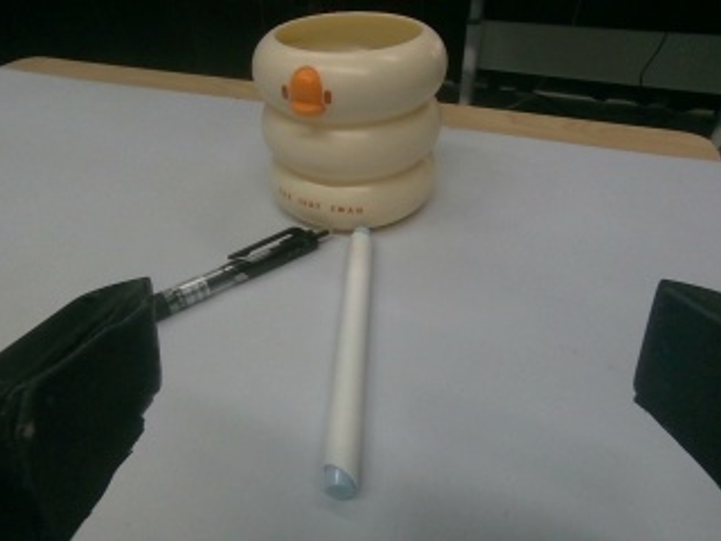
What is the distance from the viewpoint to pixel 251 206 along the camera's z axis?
30.9 centimetres

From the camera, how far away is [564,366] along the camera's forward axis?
0.209 m

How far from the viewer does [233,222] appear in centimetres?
29.7

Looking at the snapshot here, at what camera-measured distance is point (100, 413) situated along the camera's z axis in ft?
0.222

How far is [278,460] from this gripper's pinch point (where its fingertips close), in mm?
98

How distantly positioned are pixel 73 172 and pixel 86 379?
34.4 centimetres

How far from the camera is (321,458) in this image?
7.06 inches

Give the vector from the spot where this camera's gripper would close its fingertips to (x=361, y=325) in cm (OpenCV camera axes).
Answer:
(-0.5, 1.8, 11.0)

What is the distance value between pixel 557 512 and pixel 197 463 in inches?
4.98

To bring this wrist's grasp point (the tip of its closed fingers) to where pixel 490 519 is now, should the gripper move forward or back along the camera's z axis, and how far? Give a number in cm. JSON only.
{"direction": "forward", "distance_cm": 4.9}

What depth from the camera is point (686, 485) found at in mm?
170

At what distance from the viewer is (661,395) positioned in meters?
0.084

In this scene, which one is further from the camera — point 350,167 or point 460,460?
point 350,167

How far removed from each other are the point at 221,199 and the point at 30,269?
11.6 cm

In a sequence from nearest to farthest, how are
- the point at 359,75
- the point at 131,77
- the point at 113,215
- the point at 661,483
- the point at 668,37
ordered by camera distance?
the point at 661,483, the point at 359,75, the point at 113,215, the point at 131,77, the point at 668,37

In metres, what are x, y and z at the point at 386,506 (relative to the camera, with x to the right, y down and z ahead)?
(0.009, 0.080, 0.165)

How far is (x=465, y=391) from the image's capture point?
20.1cm

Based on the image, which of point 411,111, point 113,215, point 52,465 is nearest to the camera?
point 52,465

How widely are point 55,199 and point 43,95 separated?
0.731 feet

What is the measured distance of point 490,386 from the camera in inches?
7.94

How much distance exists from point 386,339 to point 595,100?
188.9 cm

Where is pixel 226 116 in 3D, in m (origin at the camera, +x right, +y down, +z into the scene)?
(-0.116, -0.134, 0.422)

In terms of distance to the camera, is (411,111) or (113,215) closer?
(411,111)

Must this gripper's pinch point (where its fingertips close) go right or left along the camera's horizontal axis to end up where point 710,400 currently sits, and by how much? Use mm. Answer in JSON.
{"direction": "right", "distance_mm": 48}

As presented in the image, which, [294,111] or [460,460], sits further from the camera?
[294,111]

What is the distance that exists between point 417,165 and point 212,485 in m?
0.188

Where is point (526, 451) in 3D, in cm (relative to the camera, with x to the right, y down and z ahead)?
(6.0, 6.6, 18.0)
